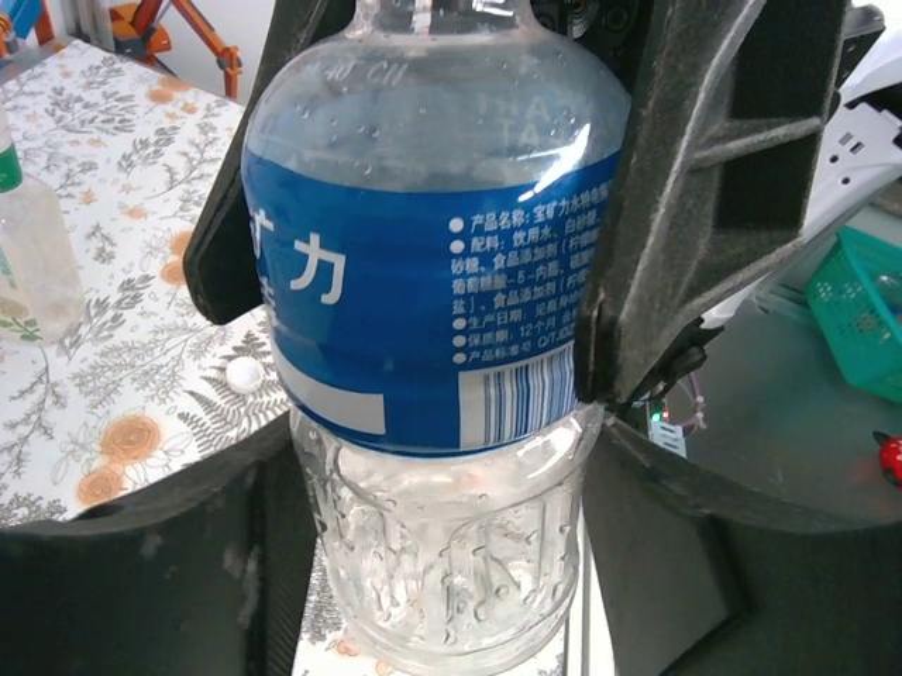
Destination is the white cap at (245, 372). Moving the blue label there: closer to the camera or farther from the camera?

farther

Looking at the picture, would you say the white cap at (245, 372) is left or right of the bottle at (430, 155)?

left

Seen in the photo, is the white cap at (245, 372) positioned left or right of the blue label?

left

Destination is the white cap at (245, 372). Moving the bottle there: closer to the camera or farther from the camera?

farther

Toward the blue label in the image: is the bottle moved up or down?

down

Tell me if the bottle is up or down from the white cap at (245, 372) in this photo.

up

